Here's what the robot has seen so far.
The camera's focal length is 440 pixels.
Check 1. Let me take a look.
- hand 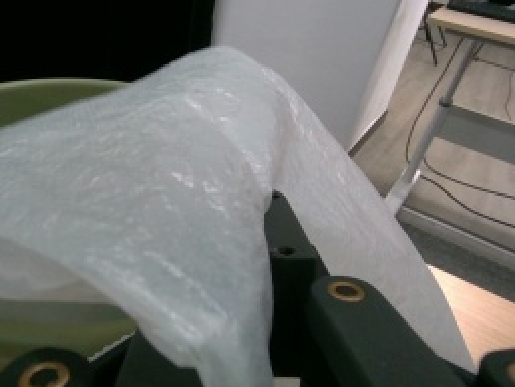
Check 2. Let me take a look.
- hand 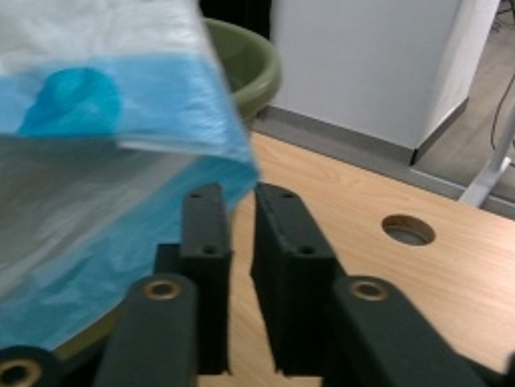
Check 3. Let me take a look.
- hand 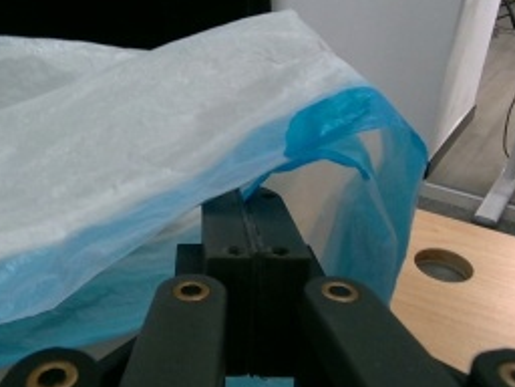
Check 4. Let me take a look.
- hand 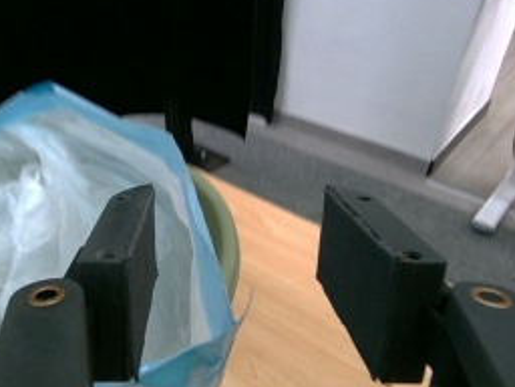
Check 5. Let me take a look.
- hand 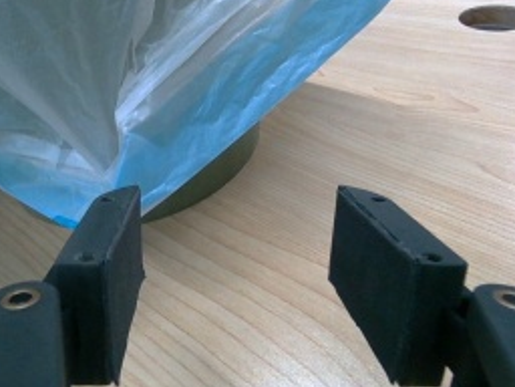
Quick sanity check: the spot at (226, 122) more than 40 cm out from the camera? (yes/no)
no
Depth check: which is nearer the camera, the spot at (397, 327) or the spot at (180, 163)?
the spot at (397, 327)
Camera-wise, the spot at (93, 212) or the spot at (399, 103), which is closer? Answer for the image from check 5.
the spot at (93, 212)
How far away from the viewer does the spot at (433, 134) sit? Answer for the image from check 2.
199 cm
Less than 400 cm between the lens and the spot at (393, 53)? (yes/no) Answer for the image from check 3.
yes
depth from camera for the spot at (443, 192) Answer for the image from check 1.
201 cm
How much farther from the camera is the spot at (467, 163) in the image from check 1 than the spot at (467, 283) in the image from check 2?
191 cm
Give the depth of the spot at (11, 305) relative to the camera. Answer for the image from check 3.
13 cm
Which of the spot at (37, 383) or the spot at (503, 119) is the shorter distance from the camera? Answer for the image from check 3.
the spot at (37, 383)
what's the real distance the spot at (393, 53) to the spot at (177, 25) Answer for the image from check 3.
81 cm
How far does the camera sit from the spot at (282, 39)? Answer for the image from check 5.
17 cm
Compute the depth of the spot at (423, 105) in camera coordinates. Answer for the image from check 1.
286 cm
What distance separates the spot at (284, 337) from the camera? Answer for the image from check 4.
41 cm
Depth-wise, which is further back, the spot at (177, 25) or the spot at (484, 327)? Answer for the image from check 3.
the spot at (177, 25)
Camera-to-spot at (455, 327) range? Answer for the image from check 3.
36 cm
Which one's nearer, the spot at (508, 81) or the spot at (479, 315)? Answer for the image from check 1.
the spot at (479, 315)
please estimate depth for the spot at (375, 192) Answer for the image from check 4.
173 cm
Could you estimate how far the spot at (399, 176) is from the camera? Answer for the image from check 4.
183 cm
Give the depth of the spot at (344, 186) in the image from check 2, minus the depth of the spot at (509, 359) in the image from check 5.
45 cm
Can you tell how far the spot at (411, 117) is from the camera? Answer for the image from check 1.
266 cm
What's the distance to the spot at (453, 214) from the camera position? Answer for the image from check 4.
164 cm
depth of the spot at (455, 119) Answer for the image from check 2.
225 cm
